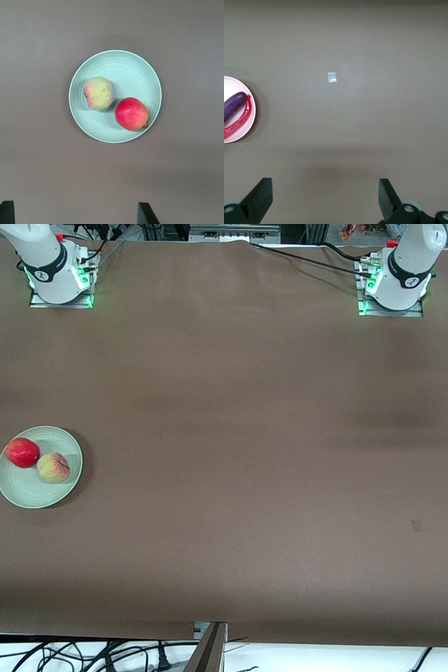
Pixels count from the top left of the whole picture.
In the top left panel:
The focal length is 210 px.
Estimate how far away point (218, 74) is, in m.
0.501
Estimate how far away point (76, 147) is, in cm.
57.1
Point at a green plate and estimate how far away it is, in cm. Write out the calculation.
Location: (133, 70)
Opposite edges: (82, 129), (148, 63)
Span in the image = √((148 - 82)² + (129 - 63)²) = 93 px
Real span ≈ 22.6 cm
Depth = focal length · real span / span in the image = 210 · 22.6 / 93 = 51.0 cm
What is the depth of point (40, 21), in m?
0.517
